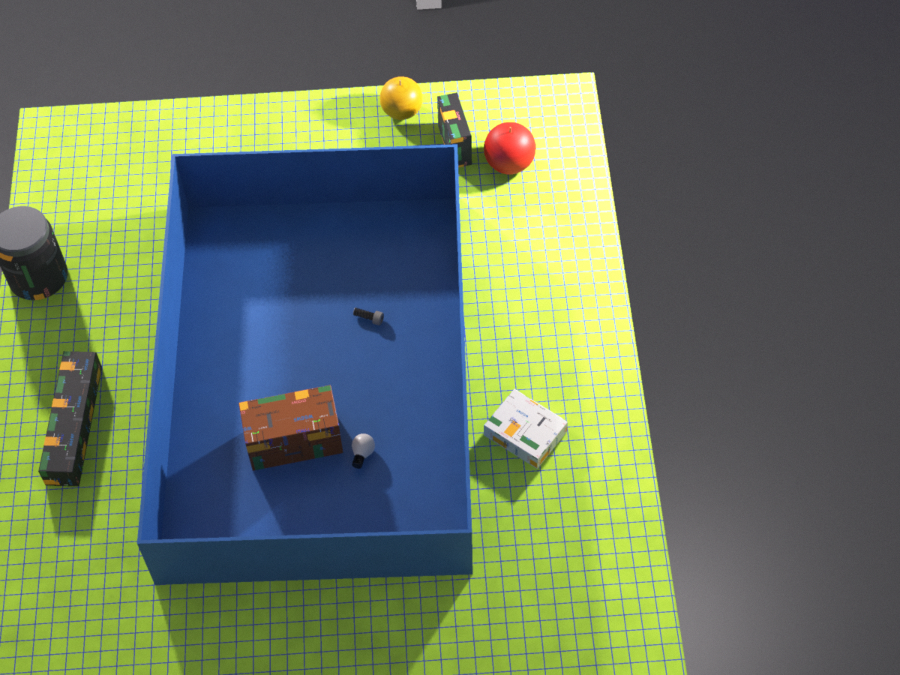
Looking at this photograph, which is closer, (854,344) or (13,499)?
(13,499)

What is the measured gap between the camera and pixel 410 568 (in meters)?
1.949

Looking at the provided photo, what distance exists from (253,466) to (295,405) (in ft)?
0.333

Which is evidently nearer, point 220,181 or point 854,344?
point 220,181

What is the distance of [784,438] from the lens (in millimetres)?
3106

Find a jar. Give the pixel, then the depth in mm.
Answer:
[30,253], 2125 mm

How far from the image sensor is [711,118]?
3561 mm

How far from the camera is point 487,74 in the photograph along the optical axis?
143.54 inches

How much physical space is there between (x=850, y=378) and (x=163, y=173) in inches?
60.51

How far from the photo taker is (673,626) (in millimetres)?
1925

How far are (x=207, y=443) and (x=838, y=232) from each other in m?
1.784

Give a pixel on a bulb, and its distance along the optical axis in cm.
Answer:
(361,449), 203.6 cm

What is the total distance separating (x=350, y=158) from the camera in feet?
7.239

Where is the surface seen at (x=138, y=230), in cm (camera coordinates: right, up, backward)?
(-45.2, 15.5, -227.3)

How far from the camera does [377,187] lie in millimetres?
2262

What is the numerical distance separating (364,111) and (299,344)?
1.413 feet

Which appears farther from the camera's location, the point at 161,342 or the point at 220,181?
the point at 220,181

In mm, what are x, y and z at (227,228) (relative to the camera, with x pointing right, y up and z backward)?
(-322, 158, -2268)

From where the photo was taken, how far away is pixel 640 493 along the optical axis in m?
2.025
